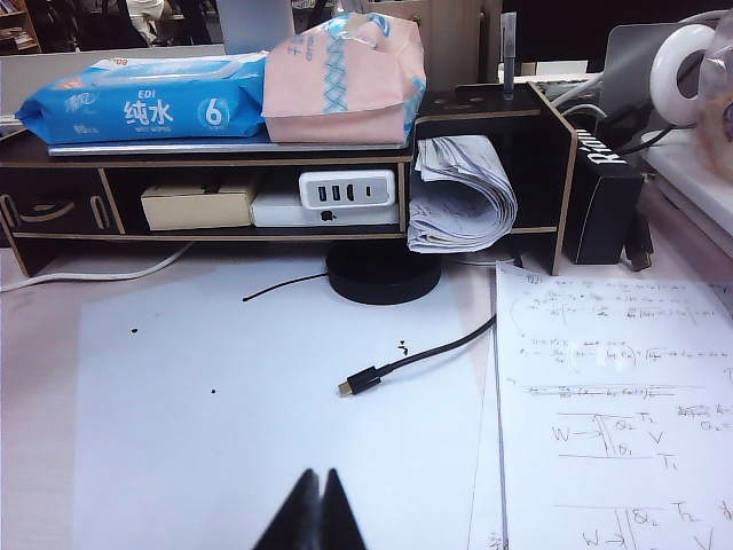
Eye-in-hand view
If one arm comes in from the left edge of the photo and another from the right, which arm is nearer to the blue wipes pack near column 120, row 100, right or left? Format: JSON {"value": "left"}
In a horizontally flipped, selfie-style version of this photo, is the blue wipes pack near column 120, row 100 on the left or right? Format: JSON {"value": "right"}
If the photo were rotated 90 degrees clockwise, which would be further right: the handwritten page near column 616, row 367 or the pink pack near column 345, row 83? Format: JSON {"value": "the pink pack"}
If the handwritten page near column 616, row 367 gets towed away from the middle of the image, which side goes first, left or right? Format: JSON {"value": "right"}
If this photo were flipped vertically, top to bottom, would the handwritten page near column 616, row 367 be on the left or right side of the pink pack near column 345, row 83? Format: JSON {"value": "right"}
